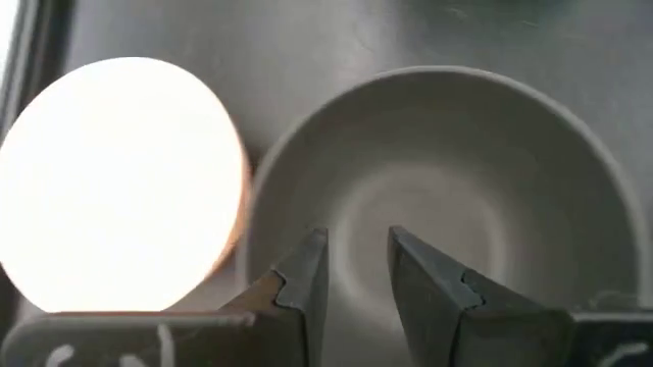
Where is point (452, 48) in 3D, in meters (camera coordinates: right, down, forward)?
(0.092, -0.104, 0.246)

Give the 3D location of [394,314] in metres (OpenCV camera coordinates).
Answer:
(0.045, 0.088, 0.226)

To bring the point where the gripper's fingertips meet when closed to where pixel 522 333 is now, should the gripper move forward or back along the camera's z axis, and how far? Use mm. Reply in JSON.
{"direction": "back", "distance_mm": 67}

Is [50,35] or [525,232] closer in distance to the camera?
[525,232]

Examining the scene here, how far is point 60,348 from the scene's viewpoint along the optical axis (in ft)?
0.118

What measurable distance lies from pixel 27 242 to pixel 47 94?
0.296 feet

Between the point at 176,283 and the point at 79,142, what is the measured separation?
0.122m

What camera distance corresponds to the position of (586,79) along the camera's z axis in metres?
0.230

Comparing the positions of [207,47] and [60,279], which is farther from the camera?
[207,47]

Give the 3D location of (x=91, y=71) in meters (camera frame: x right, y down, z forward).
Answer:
(-0.146, -0.070, 0.200)

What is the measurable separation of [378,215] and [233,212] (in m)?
0.106

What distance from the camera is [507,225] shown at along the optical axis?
222 mm

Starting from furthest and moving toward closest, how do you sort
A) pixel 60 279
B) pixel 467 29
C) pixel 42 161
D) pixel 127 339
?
pixel 467 29, pixel 42 161, pixel 60 279, pixel 127 339

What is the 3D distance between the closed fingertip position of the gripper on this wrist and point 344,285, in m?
0.132

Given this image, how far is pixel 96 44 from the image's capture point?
0.290m

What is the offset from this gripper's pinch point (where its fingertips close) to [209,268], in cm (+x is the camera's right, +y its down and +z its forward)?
(-7.4, 2.5, 6.6)

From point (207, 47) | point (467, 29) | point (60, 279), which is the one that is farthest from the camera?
point (207, 47)

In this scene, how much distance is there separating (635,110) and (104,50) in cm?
41.8

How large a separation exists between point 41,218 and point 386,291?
225 mm

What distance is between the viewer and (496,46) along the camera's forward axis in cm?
24.2

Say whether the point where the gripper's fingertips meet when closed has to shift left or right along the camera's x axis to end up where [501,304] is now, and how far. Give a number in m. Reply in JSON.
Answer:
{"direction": "right", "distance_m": 0.021}

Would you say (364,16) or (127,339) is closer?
(127,339)

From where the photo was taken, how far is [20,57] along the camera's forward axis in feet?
0.928

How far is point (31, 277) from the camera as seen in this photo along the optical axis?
18.4cm

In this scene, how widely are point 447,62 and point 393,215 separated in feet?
0.398

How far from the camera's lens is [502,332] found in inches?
1.86

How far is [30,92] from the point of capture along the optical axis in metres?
0.280
